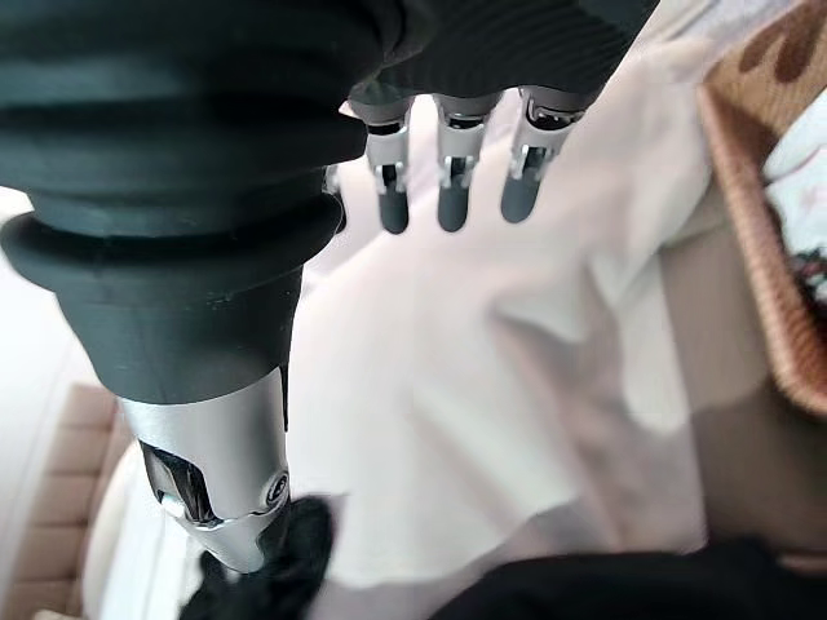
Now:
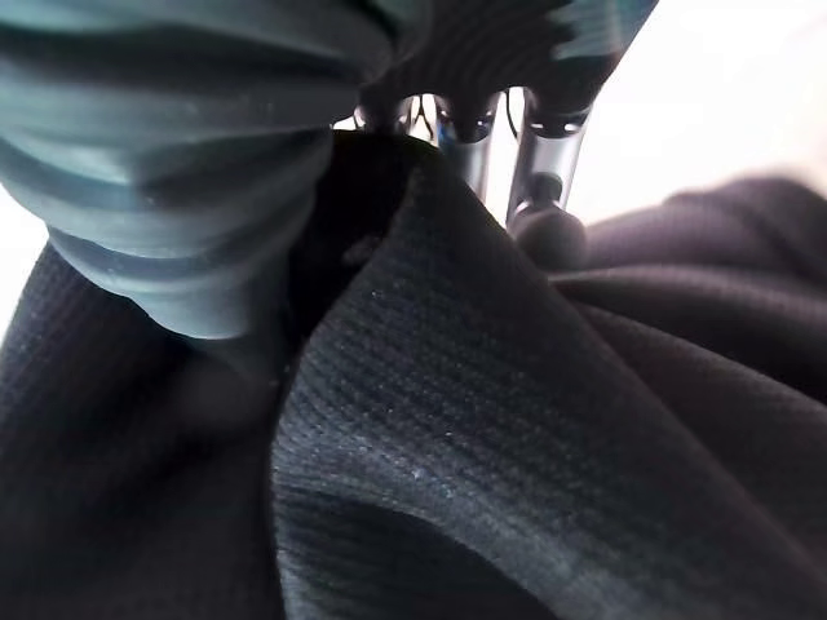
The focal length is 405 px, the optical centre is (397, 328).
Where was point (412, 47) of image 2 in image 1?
on the gripper
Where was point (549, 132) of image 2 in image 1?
on the gripper
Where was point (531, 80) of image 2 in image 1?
on the gripper
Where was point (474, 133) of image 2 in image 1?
on the gripper
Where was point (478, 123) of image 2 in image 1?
on the gripper
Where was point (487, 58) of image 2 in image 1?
on the gripper
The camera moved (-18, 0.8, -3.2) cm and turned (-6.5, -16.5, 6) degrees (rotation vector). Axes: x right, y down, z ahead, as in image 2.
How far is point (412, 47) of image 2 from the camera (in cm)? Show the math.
Match in image 1: it moves with the camera, so can't triangulate
Estimated depth: about 6.3 cm
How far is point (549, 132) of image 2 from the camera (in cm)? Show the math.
Match in image 1: it moves with the camera, so can't triangulate
Estimated depth: about 10.2 cm
